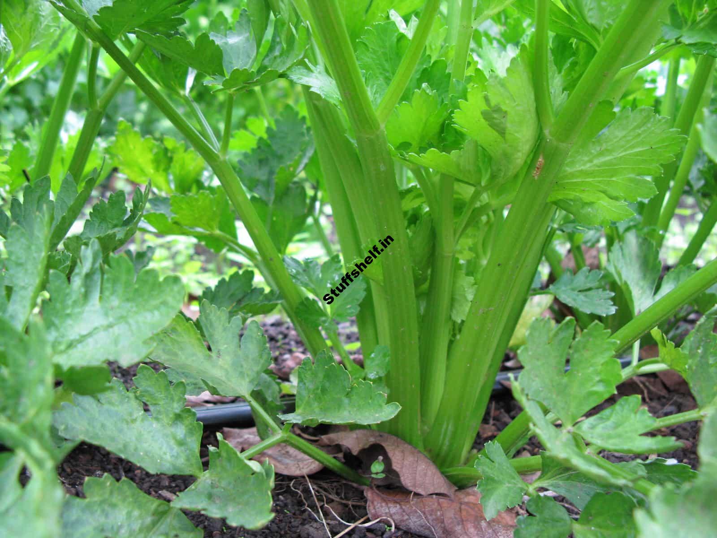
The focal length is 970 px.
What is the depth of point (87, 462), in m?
0.664
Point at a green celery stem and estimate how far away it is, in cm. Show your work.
Position in the image: (59, 109)
Opposite edges: (36, 178), (82, 34)
Apparent size = √((82 − 36)² + (178 − 34)²) = 151 px
Actual size ≈ 11.0 cm
Distance from the camera = focal length × actual size ÷ apparent size = 970 × 11.0 ÷ 151 = 70.7 cm
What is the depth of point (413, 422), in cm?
63.9
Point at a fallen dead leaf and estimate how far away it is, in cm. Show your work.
Position in the image: (393, 460)
Opposite edges: (324, 436), (455, 490)
Apparent size = √((455 − 324)² + (490 − 436)²) = 142 px
Actual size ≈ 9.2 cm
Distance from the camera = focal length × actual size ÷ apparent size = 970 × 9.2 ÷ 142 = 62.8 cm
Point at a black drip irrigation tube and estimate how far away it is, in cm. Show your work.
Position in the image: (244, 410)
Opposite edges: (197, 418), (631, 360)
Apparent size = √((631 − 197)² + (418 − 360)²) = 438 px
Actual size ≈ 33.2 cm
Distance from the camera = focal length × actual size ÷ apparent size = 970 × 33.2 ÷ 438 = 73.5 cm
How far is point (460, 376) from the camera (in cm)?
61.5
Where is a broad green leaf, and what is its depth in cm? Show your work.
Position in the image: (135, 425)
Opposite edges: (62, 406), (200, 439)
Apparent size = √((200 − 62)² + (439 − 406)²) = 142 px
Actual size ≈ 7.9 cm
Distance from the camera = focal length × actual size ÷ apparent size = 970 × 7.9 ÷ 142 = 54.0 cm
